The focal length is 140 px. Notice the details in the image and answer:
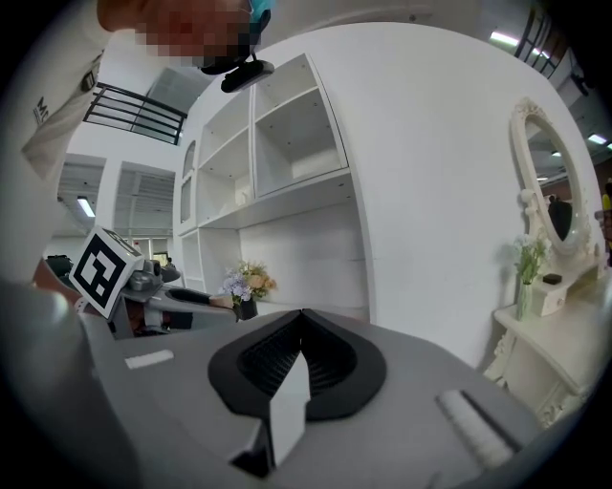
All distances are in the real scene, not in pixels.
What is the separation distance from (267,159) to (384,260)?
1.855ft

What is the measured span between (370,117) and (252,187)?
0.576 m

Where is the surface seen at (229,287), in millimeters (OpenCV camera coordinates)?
(-336, 202, 573)

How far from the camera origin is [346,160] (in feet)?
0.989

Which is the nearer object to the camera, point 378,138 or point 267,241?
point 378,138

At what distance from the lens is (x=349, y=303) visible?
0.549m

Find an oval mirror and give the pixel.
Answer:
(550, 196)

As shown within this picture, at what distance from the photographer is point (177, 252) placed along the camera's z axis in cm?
122.6

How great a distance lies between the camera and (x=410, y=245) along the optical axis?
44.6 cm

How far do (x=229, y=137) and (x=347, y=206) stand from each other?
87.3cm

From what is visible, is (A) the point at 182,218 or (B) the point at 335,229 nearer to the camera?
(B) the point at 335,229

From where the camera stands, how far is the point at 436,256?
40.5cm

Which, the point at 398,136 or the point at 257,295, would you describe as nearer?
the point at 398,136

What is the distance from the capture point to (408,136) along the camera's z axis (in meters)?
0.421

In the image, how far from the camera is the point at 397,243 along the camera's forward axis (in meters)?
0.466

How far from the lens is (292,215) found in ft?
2.135

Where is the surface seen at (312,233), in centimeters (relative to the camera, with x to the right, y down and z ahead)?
(2.7, -3.6, 61.3)

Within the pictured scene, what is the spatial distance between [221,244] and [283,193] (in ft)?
1.688
